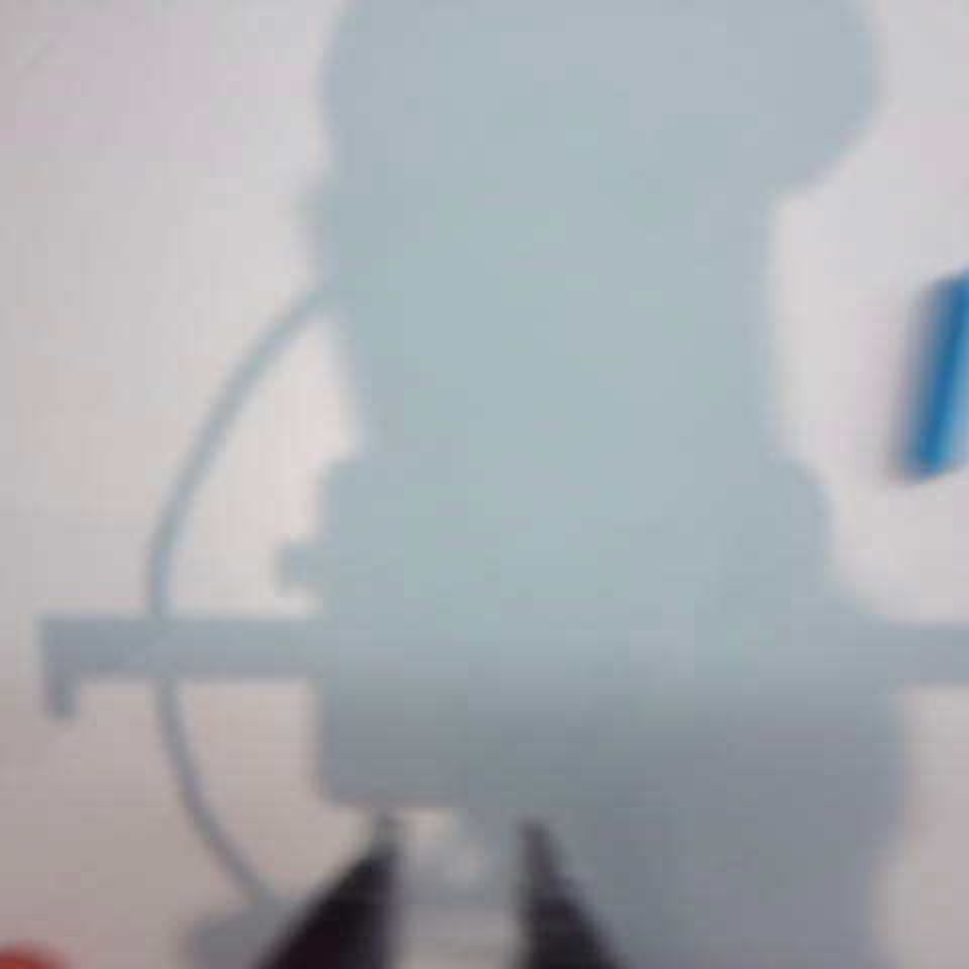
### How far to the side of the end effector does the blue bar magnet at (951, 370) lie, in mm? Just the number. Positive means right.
+74

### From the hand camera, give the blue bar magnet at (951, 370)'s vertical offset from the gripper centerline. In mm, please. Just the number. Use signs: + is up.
+19

